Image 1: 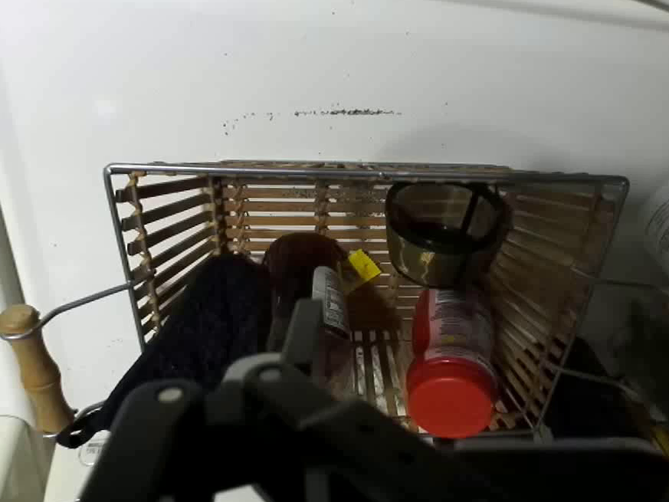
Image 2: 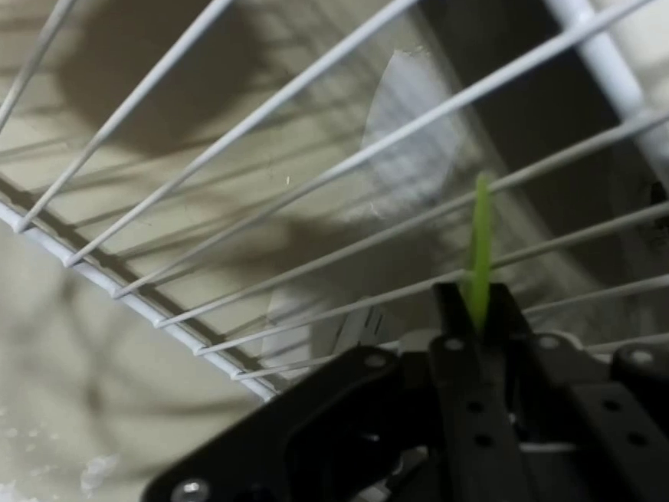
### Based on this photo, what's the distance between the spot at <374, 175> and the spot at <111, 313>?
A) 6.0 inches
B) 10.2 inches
B) 10.2 inches

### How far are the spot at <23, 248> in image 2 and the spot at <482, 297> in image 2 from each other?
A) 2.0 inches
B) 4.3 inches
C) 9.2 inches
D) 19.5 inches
C) 9.2 inches

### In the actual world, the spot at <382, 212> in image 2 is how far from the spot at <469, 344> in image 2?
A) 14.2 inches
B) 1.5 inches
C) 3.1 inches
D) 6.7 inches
A) 14.2 inches

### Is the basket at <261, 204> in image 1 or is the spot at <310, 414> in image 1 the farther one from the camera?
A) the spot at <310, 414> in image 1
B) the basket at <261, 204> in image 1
B) the basket at <261, 204> in image 1

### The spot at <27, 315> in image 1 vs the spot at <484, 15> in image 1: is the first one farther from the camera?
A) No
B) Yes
A) No

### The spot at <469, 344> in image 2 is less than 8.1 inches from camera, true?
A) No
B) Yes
B) Yes

